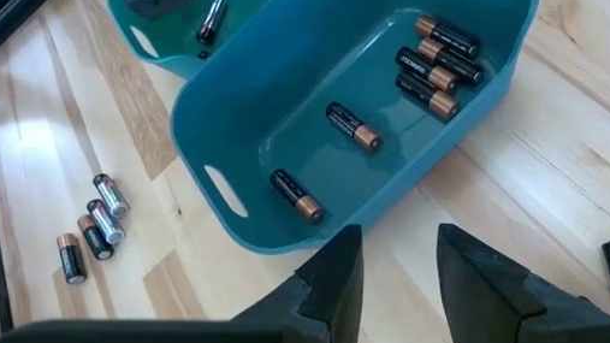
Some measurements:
To drag the dark Duracell battery located at (339,114) away from the silver battery located at (112,231), should I pull it leftward in the picture? Format: JSON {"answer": "no"}
Which of right or left would make the claim 'the silver battery located at (112,231) isn't on the gripper's ___' a lie, judging by the camera view? Format: JSON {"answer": "left"}
Zoomed in at the bottom of this image and scrolling up, which of the dark Duracell battery located at (339,114) or the silver battery located at (112,231) comes into view first? Format: JSON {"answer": "the silver battery"}
